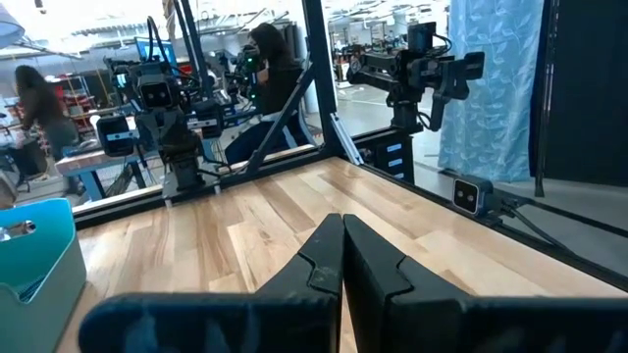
From where the picture was taken, the point at 453,15 is about 218cm away.
Of the point at 507,115 and the point at 214,259, the lower depth value goes to the point at 214,259.
The 3D distance between the point at 266,277 and the point at 508,226 comes to 33cm.
Looking through the camera, the point at 266,277 is about 41cm away.
Looking through the camera, the point at 498,77 is about 219cm away.
